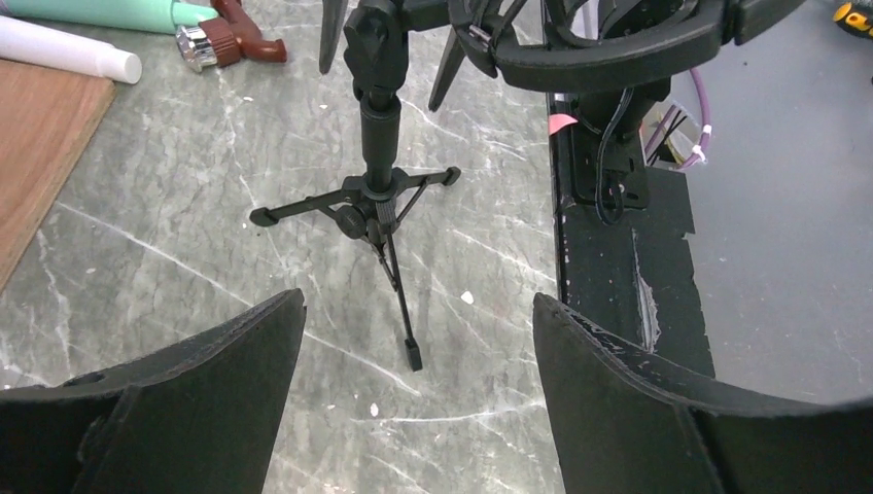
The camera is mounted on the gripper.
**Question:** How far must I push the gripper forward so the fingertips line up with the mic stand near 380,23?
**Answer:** The mic stand near 380,23: 86 mm.

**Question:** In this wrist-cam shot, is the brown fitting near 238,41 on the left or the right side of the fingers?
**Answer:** Should be left.

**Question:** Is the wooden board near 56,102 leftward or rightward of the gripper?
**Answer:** Left, as far as I can tell.

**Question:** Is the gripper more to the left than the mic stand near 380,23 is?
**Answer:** no

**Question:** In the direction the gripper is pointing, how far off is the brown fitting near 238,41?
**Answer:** The brown fitting near 238,41 is 311 mm ahead.

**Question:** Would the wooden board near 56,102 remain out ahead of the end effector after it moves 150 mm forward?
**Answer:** yes

